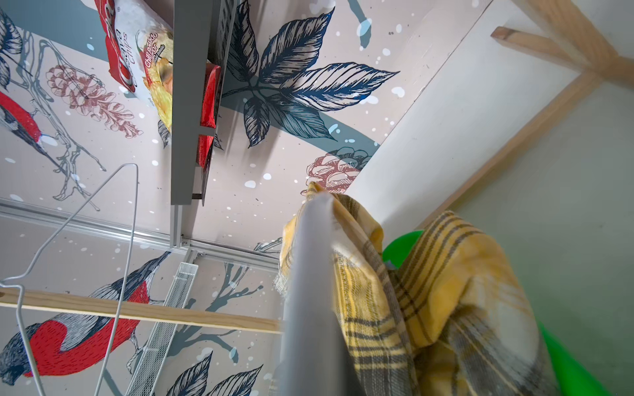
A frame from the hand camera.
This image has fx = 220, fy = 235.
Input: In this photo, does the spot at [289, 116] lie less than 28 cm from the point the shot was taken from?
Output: No.
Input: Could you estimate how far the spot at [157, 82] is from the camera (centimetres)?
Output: Somewhere near 32 cm.
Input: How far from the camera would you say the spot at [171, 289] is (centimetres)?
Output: The depth is 67 cm.
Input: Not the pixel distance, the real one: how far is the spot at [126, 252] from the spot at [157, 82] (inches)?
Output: About 26 in apart.
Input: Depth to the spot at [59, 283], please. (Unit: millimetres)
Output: Approximately 622 mm.
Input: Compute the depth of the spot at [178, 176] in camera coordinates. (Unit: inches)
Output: That's 15 in.
